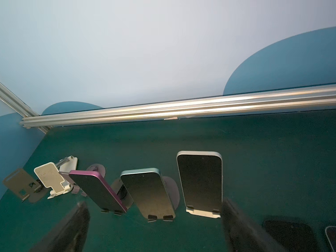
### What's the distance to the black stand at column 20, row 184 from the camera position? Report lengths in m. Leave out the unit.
0.438

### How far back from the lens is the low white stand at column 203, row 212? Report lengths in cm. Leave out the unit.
30.8

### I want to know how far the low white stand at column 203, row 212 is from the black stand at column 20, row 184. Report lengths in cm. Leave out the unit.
50.7

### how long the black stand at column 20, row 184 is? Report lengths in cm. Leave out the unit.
11.5

